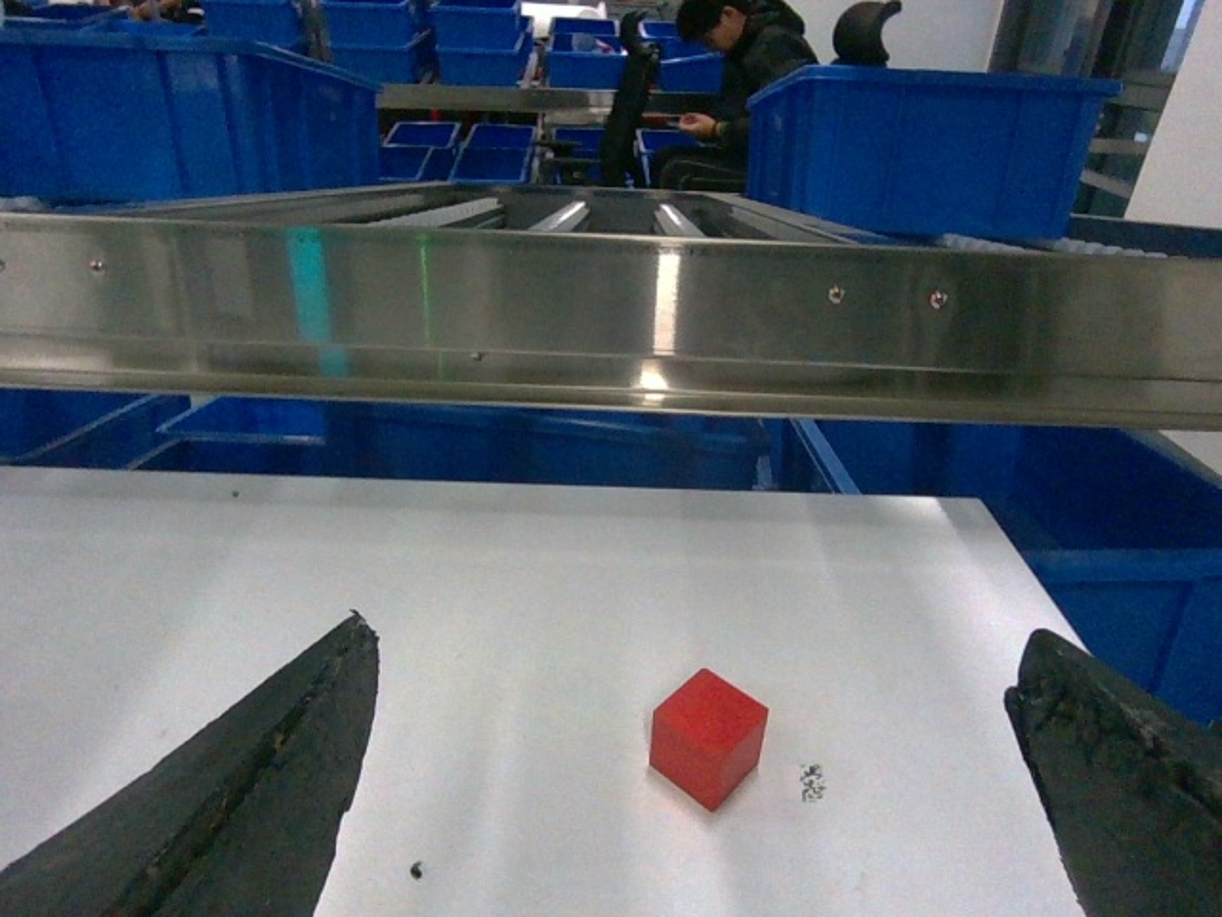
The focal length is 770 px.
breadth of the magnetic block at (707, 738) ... 5.0 centimeters
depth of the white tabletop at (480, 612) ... 42.5 centimeters
